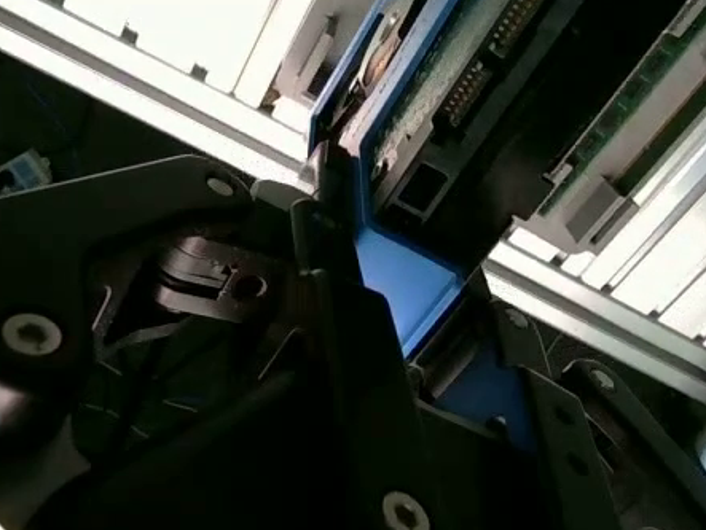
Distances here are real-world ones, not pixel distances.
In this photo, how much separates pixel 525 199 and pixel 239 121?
0.25 metres

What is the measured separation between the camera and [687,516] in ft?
0.33

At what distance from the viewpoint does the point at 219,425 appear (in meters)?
0.07

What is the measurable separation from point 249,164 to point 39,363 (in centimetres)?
30.3

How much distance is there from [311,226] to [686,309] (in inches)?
14.66

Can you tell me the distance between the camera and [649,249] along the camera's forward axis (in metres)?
0.39

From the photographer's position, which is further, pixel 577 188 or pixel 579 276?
pixel 579 276

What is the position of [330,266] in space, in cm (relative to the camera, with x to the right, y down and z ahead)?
(-0.4, 0.0, 10.5)

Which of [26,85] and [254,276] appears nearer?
[254,276]

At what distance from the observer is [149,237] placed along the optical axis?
9.3 centimetres

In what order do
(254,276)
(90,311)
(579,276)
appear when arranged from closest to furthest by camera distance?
(90,311)
(254,276)
(579,276)

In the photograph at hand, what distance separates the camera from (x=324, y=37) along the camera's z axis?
11.76 inches

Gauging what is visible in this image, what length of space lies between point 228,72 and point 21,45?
0.360 feet

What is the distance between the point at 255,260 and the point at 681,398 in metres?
0.44

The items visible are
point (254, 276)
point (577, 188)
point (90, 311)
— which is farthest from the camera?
point (577, 188)

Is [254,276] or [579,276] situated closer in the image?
[254,276]

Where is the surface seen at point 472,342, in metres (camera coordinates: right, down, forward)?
(0.024, 0.015, 0.126)

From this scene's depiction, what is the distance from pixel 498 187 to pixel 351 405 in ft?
0.20

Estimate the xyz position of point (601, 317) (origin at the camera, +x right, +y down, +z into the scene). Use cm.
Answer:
(16.2, 3.4, 41.6)

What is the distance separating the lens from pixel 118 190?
9.5 cm

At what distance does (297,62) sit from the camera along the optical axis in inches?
12.84

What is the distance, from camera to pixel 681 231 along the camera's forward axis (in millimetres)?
382

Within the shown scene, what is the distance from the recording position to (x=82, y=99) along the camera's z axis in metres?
1.18
